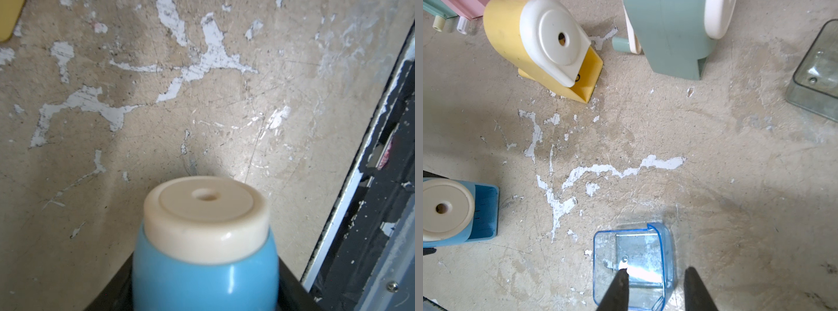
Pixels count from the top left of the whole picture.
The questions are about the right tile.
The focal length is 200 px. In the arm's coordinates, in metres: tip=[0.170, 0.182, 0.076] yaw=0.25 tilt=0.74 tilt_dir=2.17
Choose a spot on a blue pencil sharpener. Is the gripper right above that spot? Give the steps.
Blue pencil sharpener: at (432, 209)
Where the gripper would land: (681, 253)
Gap right in the picture ≈ -0.192 m
Gap up in the picture ≈ 0.031 m
Picture right, in the arm's axes = (cos(yaw), sin(yaw)) = (cos(0.25), sin(0.25)) = (0.969, 0.247)
Picture up, in the arm's axes = (-sin(yaw), cos(yaw)) = (-0.247, 0.969)
Move = gap right × picture right + gap up × picture up = -0.192 × (0.969, 0.247) + 0.031 × (-0.247, 0.969) = (-0.194, -0.017) m
New position = tip + move = (0.170, 0.182) + (-0.194, -0.017) = (-0.024, 0.165) m
Distance to move = √((-0.194)² + (-0.017)²) = 0.195 m
Lined up (within 0.02 m)? 0.195 ≥ 0.02, so no
